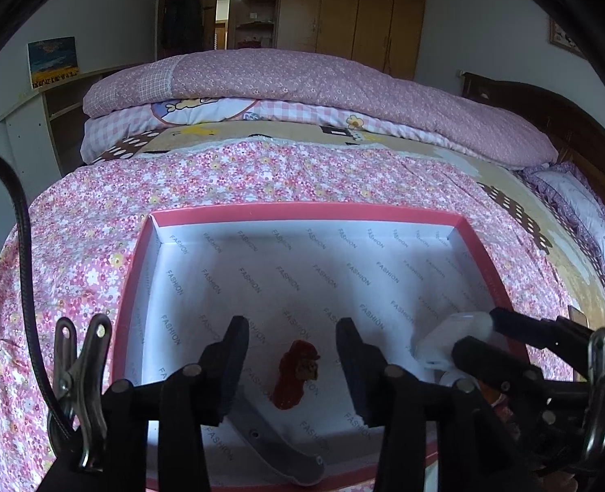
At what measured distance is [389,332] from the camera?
159mm

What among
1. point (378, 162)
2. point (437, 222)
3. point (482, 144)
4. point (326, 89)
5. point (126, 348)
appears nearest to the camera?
point (126, 348)

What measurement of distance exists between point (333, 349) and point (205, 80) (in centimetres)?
61.6

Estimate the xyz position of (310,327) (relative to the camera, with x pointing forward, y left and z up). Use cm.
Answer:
(15.4, -0.5, -5.2)

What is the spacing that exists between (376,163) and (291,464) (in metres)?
0.419

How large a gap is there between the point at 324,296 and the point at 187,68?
2.079 ft

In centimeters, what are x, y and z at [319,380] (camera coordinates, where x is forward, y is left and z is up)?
(13.3, -1.1, -7.9)

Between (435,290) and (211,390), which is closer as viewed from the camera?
(211,390)

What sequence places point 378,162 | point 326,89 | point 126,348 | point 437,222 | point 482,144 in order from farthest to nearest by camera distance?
point 482,144 > point 326,89 > point 378,162 > point 437,222 > point 126,348

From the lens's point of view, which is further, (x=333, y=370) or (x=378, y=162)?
(x=378, y=162)

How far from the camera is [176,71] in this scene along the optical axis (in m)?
0.449

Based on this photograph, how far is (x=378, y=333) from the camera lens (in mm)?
158

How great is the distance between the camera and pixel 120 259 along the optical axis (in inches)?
6.33

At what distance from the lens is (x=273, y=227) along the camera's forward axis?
189 mm

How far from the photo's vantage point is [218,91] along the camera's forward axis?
492mm

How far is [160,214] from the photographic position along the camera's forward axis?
0.515 ft

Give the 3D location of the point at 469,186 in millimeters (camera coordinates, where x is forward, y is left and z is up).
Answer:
(421, -345, 126)

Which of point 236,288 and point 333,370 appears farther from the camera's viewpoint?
point 236,288

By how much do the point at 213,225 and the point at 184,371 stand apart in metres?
0.122

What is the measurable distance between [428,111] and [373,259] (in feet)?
2.199

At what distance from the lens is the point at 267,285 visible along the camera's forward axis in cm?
16.8

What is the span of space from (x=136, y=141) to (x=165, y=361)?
1.784 feet

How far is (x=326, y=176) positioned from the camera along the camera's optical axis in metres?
0.332
